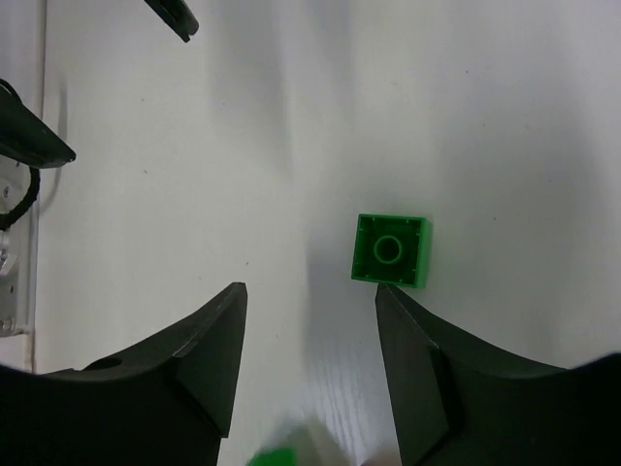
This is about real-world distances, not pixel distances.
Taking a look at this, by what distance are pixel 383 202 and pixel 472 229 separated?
4.6cm

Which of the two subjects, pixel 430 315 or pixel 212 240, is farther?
pixel 212 240

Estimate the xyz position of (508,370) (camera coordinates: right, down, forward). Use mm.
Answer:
(34, 23, 66)

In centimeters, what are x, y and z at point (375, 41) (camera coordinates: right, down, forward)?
(3.3, -11.1, 21.4)

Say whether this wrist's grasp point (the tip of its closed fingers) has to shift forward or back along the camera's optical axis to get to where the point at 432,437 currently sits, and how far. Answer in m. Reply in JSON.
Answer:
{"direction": "back", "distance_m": 0.067}

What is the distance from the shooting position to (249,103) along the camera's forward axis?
9.84 inches

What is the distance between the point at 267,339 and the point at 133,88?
0.234 m

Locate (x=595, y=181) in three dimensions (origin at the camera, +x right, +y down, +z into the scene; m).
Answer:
(0.117, -0.024, 0.159)

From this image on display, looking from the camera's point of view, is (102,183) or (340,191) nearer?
(340,191)

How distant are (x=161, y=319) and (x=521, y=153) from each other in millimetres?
238

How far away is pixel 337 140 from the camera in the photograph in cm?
21.7

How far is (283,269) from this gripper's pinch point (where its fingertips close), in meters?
0.075

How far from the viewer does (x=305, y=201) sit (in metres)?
0.221

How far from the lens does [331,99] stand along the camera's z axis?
22.2cm

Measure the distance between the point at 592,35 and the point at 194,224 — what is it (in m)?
0.238

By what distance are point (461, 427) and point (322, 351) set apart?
144mm

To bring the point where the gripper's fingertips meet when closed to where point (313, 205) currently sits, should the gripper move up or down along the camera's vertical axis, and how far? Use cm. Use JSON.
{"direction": "up", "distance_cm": 4.0}

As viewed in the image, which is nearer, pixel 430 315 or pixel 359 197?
pixel 430 315

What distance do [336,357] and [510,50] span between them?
17.5 cm

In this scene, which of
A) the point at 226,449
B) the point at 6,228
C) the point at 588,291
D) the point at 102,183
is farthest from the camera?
the point at 6,228

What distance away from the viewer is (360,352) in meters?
0.195

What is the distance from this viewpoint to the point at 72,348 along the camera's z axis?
30.1 centimetres

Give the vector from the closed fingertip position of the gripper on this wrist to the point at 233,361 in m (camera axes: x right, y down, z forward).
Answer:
(-0.025, 0.019, -0.023)

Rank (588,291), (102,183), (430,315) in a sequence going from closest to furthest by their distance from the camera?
(430,315)
(588,291)
(102,183)

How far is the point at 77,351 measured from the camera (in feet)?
0.977

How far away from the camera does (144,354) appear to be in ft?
0.266

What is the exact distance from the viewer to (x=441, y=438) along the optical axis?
0.248 ft
